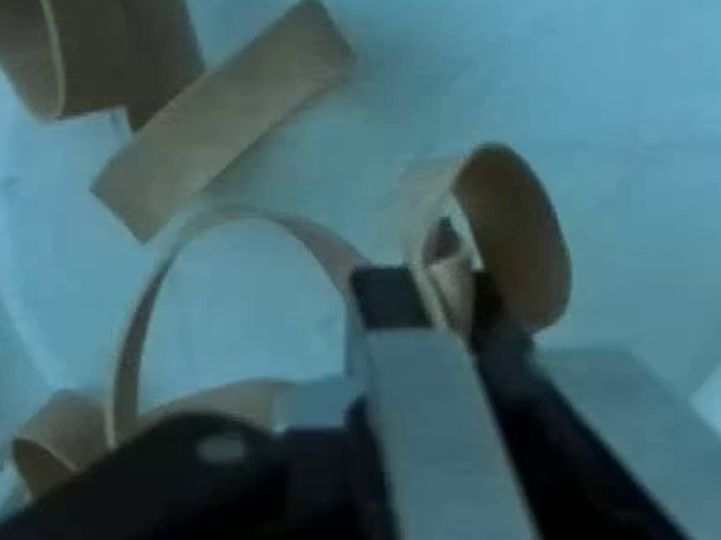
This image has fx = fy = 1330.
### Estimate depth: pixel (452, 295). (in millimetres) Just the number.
161

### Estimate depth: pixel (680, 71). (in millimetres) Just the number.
230

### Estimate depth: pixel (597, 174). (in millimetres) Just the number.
236

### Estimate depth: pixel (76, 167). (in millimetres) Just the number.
223

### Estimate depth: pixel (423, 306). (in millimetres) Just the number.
162

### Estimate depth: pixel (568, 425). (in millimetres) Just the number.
134

